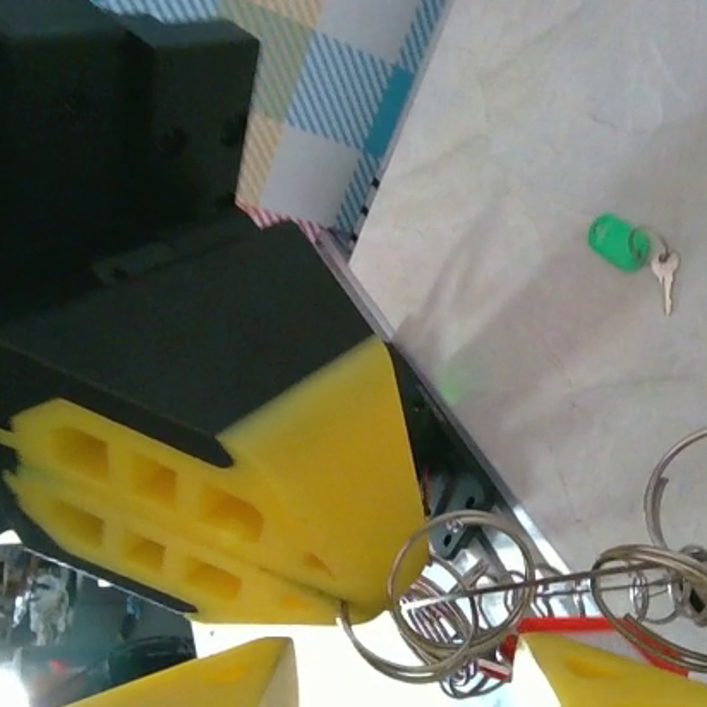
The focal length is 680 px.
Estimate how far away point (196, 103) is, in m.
0.113
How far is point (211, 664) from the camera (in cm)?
8.1
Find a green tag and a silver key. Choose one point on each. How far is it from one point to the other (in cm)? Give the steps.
Green tag: at (613, 239), depth ≈ 37.9 cm
Silver key: at (666, 261), depth ≈ 35.1 cm
Offset across the image ≈ 2.7 cm
Depth offset = 37.9 - 35.1 = 2.8 cm
Straight-line distance = √(offset across the image² + depth offset²) = √(2.7² + 2.8²) = 3.9 cm
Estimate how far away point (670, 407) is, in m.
0.340
